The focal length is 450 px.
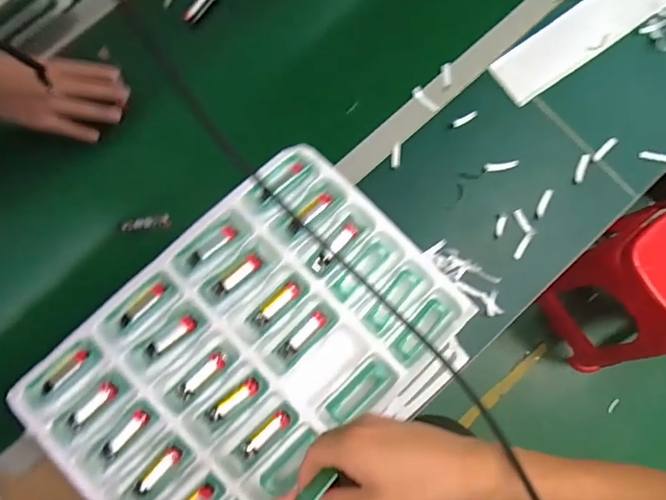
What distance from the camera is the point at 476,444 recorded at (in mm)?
282

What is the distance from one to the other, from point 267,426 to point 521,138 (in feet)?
1.754

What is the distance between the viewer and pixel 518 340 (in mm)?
1278

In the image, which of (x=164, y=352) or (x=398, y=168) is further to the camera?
(x=398, y=168)

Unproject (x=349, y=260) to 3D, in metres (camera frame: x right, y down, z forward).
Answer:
(0.022, 0.015, 0.548)

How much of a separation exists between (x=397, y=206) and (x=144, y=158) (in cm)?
47.7

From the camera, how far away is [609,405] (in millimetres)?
1262

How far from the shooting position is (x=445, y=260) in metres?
0.629

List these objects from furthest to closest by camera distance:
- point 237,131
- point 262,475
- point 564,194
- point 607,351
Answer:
point 607,351 > point 237,131 > point 564,194 > point 262,475

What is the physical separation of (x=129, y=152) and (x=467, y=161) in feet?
1.913

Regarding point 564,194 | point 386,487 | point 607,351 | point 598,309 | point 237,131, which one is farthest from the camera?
point 598,309

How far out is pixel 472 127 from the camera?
675mm

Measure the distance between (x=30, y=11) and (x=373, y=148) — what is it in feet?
1.640

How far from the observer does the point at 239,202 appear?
569 mm

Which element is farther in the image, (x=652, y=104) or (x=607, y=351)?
(x=607, y=351)

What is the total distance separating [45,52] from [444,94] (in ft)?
1.831

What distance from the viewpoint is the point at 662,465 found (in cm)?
122.5

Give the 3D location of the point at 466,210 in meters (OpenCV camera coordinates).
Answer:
(0.201, -0.056, 0.666)

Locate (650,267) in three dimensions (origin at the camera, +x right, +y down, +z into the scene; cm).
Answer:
(67.4, 4.0, 90.7)

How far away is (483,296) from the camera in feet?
2.031

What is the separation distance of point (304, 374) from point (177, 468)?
17.5cm

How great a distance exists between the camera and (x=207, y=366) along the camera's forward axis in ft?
1.719

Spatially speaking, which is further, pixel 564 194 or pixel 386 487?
pixel 564 194
